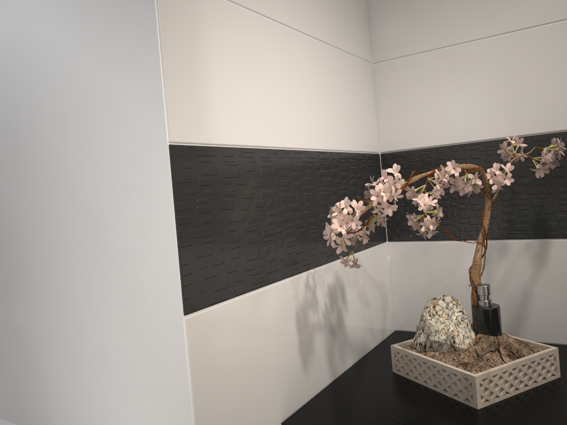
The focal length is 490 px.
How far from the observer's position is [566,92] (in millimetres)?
1256

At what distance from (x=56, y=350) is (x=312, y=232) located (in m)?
0.59

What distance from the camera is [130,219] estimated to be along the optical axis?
843mm

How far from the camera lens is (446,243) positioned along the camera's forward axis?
1.44 m

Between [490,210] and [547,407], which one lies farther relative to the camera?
[490,210]

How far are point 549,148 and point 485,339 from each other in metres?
0.49

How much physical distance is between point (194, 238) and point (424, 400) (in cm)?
61

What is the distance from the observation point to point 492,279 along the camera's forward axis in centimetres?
138

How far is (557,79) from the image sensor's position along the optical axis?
4.15ft

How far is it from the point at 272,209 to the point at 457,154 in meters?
0.67

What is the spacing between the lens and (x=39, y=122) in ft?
3.20

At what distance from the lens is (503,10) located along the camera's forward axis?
1325 mm

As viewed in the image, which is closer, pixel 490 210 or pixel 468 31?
pixel 490 210

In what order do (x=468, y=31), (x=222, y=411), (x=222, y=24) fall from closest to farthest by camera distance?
1. (x=222, y=411)
2. (x=222, y=24)
3. (x=468, y=31)

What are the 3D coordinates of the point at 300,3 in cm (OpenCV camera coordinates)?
(4, -46, 118)

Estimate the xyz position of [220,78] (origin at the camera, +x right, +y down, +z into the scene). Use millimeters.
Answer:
(-116, -217, 903)

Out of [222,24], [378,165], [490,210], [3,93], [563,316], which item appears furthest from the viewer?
[378,165]

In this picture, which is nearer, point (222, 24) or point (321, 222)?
point (222, 24)

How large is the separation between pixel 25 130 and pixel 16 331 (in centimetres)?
44

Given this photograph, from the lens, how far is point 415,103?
1.47 m

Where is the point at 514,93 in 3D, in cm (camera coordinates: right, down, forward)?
(62, -28, 132)

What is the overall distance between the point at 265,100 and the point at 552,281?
90cm

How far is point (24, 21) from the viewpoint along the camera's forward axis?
98cm
